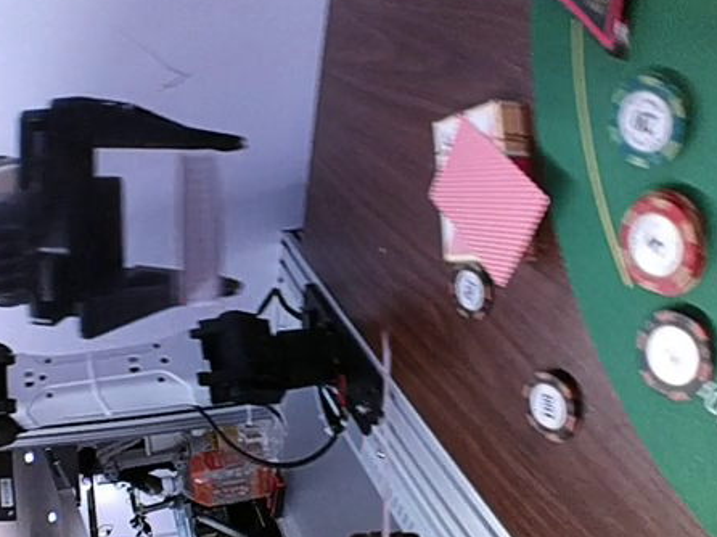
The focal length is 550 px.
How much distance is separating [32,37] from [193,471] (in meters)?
0.704

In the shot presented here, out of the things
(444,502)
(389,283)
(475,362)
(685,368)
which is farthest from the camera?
(389,283)

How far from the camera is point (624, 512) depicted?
0.243 meters

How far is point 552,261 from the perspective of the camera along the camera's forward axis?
0.946 ft

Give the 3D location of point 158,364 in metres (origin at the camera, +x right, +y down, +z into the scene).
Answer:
(-0.185, 0.088, 0.477)

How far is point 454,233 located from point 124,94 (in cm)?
43.9

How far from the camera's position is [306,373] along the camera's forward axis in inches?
21.47

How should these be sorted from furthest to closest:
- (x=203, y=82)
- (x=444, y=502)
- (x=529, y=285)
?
(x=203, y=82) → (x=444, y=502) → (x=529, y=285)

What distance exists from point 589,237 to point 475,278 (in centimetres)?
10.3

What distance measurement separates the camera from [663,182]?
0.702 ft

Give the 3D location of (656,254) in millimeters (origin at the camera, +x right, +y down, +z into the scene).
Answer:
(126, -6, 207)

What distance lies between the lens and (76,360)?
1.501 ft

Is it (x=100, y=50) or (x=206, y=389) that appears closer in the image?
(x=206, y=389)

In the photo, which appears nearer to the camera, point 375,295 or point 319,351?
point 375,295

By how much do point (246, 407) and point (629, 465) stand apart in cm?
64.1

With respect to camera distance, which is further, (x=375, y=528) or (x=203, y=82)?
(x=203, y=82)

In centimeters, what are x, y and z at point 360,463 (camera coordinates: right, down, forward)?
(0.2, 20.6, 55.2)

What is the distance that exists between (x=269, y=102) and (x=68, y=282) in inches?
17.59

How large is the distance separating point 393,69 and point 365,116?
63 millimetres

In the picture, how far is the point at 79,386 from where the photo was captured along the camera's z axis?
1.461ft

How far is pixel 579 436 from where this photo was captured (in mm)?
275

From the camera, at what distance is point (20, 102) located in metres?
0.524

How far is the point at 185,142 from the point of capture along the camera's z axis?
22.5cm
